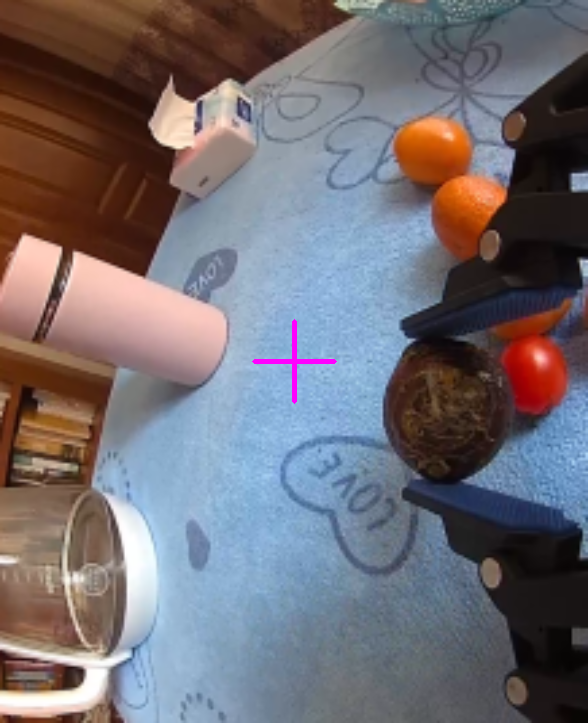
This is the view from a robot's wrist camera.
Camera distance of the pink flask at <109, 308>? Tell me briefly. 23.6 cm from the camera.
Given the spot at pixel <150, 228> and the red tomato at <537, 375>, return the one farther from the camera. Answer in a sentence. The spot at pixel <150, 228> is the farther one.
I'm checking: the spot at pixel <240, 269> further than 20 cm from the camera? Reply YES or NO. YES.
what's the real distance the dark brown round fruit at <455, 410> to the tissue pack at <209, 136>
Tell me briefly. Straight line: 36.3 cm.
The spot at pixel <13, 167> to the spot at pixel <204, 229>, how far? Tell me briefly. Close to 99.5 cm.
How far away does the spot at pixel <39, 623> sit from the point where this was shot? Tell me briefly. Around 21.6 cm.
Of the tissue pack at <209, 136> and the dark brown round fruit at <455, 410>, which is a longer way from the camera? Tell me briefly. Probably the tissue pack.
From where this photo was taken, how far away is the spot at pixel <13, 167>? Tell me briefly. 88.9 cm.
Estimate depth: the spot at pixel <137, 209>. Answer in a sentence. The spot at pixel <137, 209> sits about 115.7 cm away.
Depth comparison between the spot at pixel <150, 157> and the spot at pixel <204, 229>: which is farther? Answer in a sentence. The spot at pixel <150, 157>, it's more distant.
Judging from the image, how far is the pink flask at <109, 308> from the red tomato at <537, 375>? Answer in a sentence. I get 23.1 cm.
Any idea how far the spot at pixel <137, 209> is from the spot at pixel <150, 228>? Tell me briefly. Looks like 7.5 cm.
